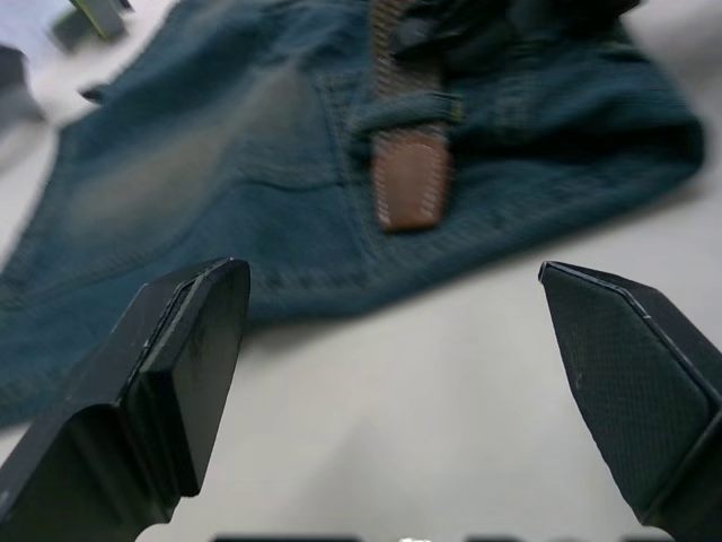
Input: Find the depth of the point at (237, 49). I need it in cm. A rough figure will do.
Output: 30 cm
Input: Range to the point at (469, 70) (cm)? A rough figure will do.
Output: 19 cm
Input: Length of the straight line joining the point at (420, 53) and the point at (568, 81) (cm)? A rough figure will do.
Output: 6 cm
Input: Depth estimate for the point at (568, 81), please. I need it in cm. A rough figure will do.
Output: 17 cm
